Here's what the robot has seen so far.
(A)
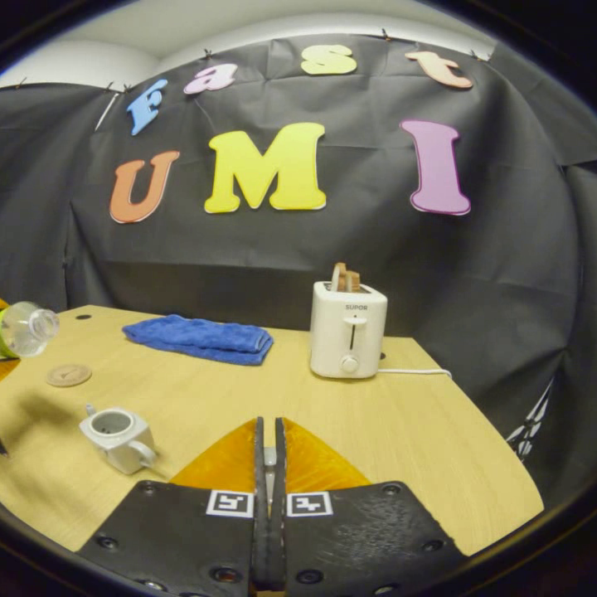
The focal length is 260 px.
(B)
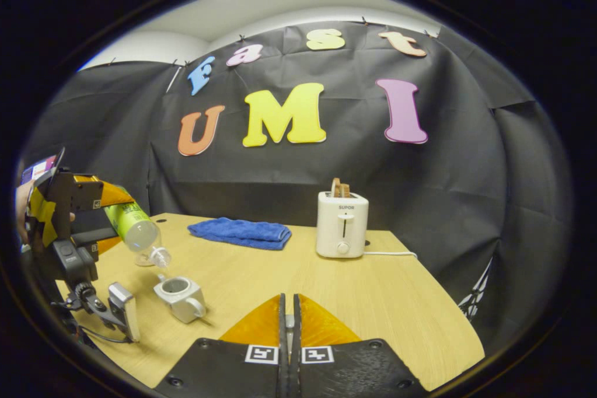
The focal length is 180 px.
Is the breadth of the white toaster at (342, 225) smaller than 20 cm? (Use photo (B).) yes
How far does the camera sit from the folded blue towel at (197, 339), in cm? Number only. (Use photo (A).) 54.9
